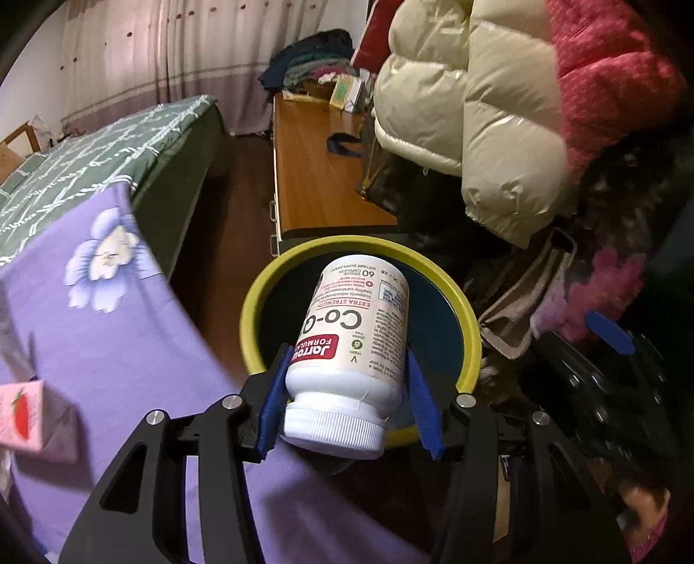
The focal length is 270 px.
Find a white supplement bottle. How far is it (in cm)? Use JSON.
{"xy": [351, 343], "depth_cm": 9.1}
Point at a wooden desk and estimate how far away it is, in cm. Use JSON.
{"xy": [312, 174], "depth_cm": 67.2}
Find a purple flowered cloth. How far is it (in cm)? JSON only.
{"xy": [130, 330], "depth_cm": 14.9}
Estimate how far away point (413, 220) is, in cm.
38.3
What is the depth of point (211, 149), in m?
1.374
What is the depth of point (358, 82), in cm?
109.7
